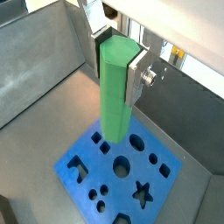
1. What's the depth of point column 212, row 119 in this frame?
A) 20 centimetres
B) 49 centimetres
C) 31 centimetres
C
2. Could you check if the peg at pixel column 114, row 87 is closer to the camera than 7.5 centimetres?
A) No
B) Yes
A
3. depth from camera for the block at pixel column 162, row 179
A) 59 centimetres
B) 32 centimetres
B
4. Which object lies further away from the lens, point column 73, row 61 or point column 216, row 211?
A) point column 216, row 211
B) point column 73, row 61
B
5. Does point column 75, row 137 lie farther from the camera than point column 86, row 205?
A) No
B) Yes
B
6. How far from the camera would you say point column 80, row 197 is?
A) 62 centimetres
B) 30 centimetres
B
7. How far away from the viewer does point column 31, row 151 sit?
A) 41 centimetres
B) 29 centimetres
A
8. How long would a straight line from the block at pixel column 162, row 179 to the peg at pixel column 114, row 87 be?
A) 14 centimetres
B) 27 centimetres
B
